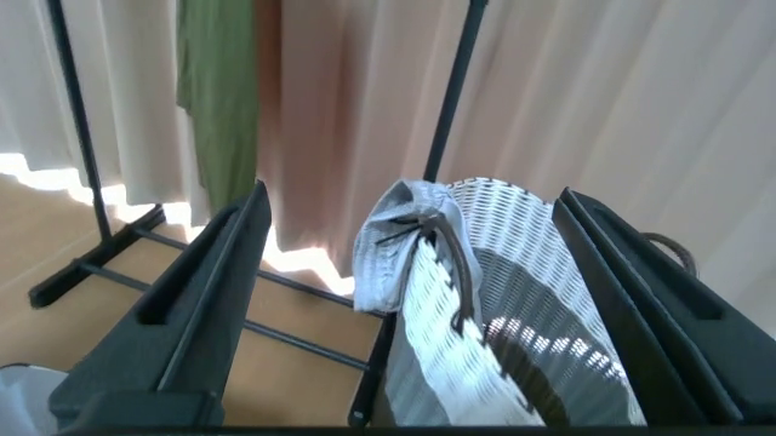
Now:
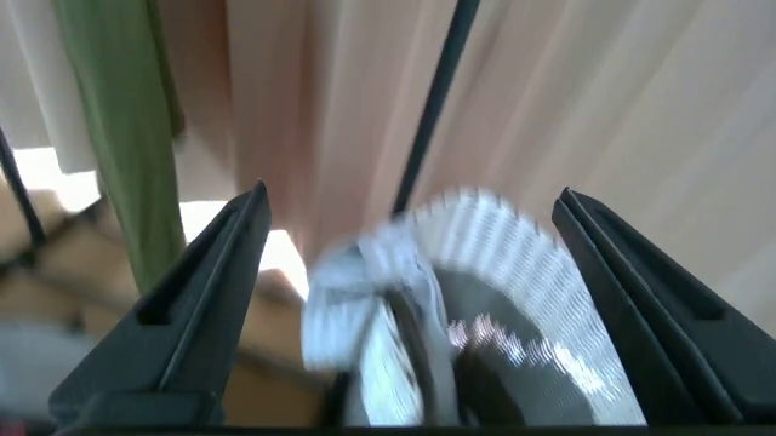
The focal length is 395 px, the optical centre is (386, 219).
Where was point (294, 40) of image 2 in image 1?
[333, 65]
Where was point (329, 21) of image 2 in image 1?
[361, 48]
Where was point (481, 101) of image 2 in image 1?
[488, 106]
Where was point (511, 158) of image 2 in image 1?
[517, 155]
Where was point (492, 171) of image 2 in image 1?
[502, 168]
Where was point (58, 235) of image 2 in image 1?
[124, 244]
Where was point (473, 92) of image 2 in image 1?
[480, 99]
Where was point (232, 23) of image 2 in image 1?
[284, 54]
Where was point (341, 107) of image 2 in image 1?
[370, 119]
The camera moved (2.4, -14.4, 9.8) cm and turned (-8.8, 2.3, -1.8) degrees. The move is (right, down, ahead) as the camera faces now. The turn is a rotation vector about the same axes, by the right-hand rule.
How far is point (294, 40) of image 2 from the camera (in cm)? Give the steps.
In image 1: (333, 65)
Lens distortion: small
Corrected for the turn = (333, 65) rotated by (8.8, -2.3, 1.8) degrees = (318, -13)
Shift in y = -13 − 40 = -53 px
Pixels from centre = -13 − 219 = -232 px
Depth = (focal length × move down − pixels from centre × move ahead) / shift = (395 × (-14.4) − (-232) × 9.8) / (-53) = (-5688 − (-2273.6)) / (-53) = -3414.4 / (-53) = 64.4 cm
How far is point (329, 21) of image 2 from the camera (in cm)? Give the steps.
In image 1: (361, 48)
Lens distortion: small
Corrected for the turn = (361, 48) rotated by (8.8, -2.3, 1.8) degrees = (349, -32)
Shift in y = -32 − 21 = -53 px
Pixels from centre = -32 − 219 = -251 px
Depth = (focal length × move down − pixels from centre × move ahead) / shift = (395 × (-14.4) − (-251) × 9.8) / (-53) = (-5688 − (-2459.8)) / (-53) = -3228.2 / (-53) = 60.9 cm
